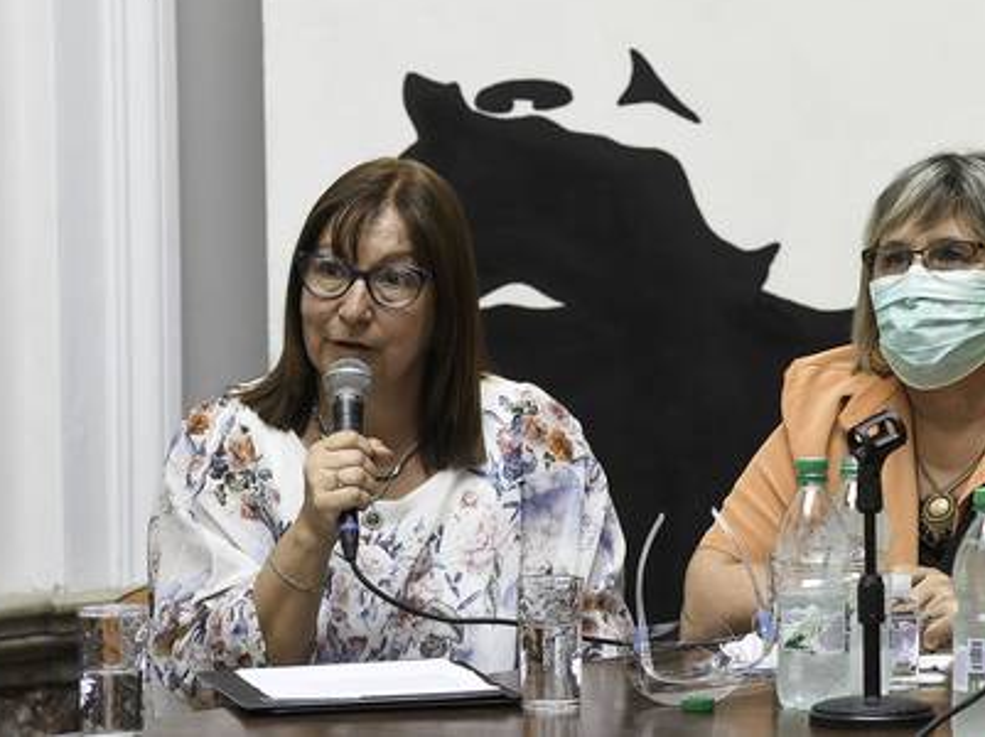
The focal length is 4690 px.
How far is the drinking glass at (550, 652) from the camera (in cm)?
548.5
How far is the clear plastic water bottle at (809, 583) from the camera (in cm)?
542.0
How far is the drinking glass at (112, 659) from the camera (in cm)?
506.3
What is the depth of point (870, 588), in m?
4.98
